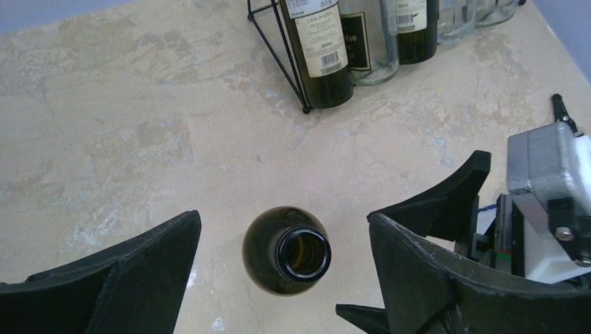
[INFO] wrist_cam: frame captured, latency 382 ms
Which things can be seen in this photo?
Bottles, a wire rack, clear glassware, gripper fingers, a robot arm part, a tabletop

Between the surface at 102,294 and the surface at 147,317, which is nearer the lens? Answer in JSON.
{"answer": "surface at 102,294"}

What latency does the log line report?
382 ms

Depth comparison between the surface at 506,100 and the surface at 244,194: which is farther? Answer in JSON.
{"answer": "surface at 506,100"}

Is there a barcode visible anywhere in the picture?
Yes, a barcode is printed on a bottle label.

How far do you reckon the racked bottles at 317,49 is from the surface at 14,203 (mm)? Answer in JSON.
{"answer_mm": 451}

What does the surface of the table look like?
It is a pale beige with a mottled, stone-like pattern.

